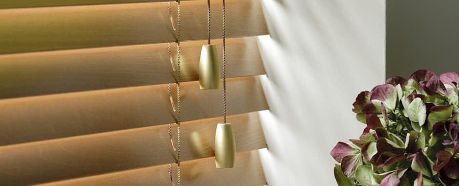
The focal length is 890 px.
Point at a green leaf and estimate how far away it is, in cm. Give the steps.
Location: (417, 111)
Opposite edges: (415, 98), (418, 131)
Span in the image = sqrt((418 - 415)**2 + (131 - 98)**2) = 33 px
True span ~ 2.7 cm
Distance from the camera = focal length * true span / span in the image = 890 * 2.7 / 33 = 72.8 cm
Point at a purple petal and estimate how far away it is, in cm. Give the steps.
Location: (385, 95)
Opposite edges: (373, 88), (396, 101)
Span in the image = sqrt((396 - 373)**2 + (101 - 88)**2) = 26 px
True span ~ 2.3 cm
Distance from the camera = focal length * true span / span in the image = 890 * 2.3 / 26 = 78.7 cm
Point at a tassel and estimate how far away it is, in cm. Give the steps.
Location: (209, 68)
Opposite edges: (209, 44), (209, 88)
Span in the image = 88 - 44 = 44 px
True span ~ 4.8 cm
Distance from the camera = focal length * true span / span in the image = 890 * 4.8 / 44 = 97.1 cm
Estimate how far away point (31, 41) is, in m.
0.907
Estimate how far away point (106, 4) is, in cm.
94.5
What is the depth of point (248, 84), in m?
1.068
